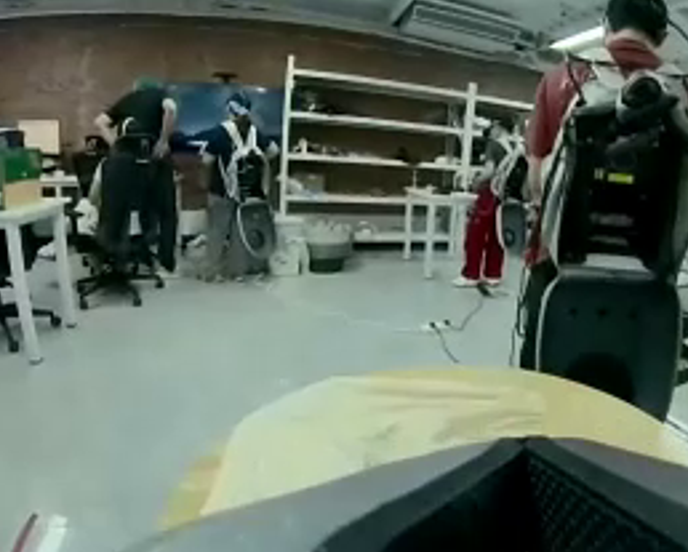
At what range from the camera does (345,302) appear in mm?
3089

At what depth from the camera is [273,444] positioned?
0.48 meters

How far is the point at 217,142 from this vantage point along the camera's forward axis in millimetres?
3208

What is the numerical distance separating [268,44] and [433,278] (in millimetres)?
3287

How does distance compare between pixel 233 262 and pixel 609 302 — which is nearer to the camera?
pixel 609 302

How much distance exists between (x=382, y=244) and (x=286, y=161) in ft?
4.67

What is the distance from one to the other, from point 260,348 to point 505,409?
2.08m

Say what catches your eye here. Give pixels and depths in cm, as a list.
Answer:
- pants (377, 422): 49.8 cm

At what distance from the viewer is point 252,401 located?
1.93 metres

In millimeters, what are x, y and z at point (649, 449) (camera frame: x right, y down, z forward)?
(341, 222, 364)

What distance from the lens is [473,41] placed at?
14.317 ft

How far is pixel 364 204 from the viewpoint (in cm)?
479.4

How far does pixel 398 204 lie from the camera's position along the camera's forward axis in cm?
453.5

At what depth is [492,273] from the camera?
3.39m

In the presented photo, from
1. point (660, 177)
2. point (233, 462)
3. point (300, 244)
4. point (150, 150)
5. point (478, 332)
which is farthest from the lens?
point (300, 244)

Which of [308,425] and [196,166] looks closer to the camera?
[308,425]

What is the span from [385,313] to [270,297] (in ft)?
2.97

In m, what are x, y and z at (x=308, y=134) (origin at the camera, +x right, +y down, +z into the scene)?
(-0.453, -1.549, 4.529)
